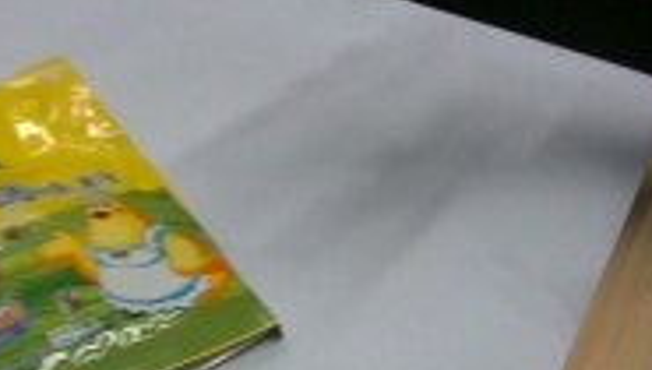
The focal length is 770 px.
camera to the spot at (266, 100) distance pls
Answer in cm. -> ~46.1 cm
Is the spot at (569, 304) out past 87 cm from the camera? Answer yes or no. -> No
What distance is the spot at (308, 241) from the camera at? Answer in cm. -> ~35.3 cm
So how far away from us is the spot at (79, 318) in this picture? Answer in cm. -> ~25.6 cm
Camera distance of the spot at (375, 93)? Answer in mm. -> ~494 mm
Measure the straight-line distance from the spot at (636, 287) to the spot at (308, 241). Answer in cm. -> ~17.6 cm
